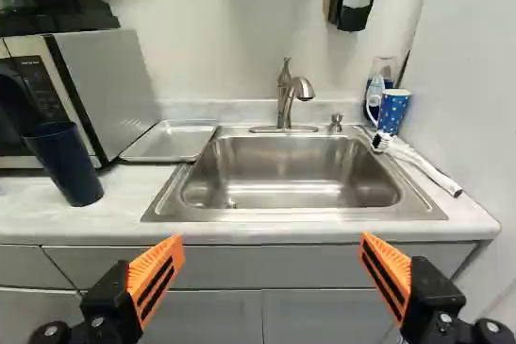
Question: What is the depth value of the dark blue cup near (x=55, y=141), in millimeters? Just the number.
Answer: 382

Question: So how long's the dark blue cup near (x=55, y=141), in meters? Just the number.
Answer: 0.174

